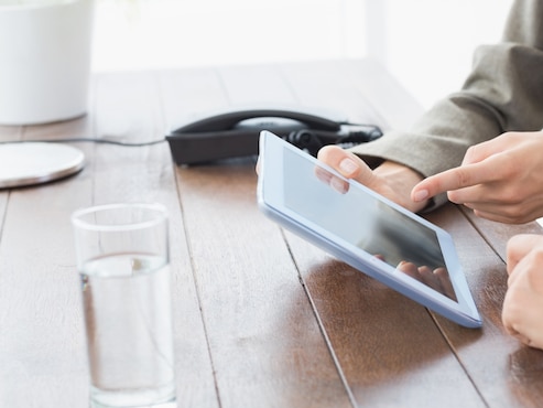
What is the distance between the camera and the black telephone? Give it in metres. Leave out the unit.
1.71
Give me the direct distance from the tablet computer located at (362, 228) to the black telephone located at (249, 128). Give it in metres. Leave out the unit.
0.48
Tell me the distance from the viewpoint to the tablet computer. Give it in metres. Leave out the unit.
1.26
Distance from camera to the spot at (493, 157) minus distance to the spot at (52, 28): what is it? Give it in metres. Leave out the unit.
-0.48
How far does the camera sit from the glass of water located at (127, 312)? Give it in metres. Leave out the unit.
1.06
